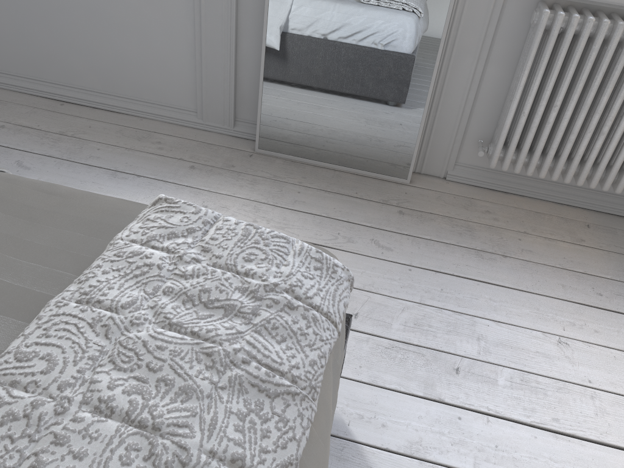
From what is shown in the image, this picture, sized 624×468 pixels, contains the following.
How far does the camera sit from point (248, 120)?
239 cm

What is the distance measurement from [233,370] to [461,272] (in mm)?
1285

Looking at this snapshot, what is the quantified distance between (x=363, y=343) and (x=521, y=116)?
1066mm

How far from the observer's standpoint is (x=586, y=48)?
187cm

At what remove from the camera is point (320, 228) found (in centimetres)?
193

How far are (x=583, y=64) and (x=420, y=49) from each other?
21.9 inches

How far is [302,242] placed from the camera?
912 mm

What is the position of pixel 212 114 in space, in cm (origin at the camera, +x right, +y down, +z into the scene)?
(-44, -52, 239)

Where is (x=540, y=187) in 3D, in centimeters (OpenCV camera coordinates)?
(95, -19, 224)

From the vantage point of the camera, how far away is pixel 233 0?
207 centimetres

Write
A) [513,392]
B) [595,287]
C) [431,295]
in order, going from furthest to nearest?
[595,287] → [431,295] → [513,392]

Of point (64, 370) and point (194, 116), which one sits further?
point (194, 116)

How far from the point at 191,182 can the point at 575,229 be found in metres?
1.49

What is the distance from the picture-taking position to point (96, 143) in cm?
224

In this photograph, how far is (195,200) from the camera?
1.98 meters

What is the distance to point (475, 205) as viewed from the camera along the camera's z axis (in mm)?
2152

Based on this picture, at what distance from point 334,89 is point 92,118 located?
1.11 meters

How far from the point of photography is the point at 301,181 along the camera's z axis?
85.1 inches

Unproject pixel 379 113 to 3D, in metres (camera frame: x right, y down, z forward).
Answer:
(0.27, -0.46, 2.11)

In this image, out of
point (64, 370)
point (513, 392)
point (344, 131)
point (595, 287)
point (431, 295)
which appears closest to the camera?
point (64, 370)

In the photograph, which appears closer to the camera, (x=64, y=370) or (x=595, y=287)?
(x=64, y=370)

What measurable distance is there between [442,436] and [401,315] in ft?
1.30

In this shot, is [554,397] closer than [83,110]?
Yes
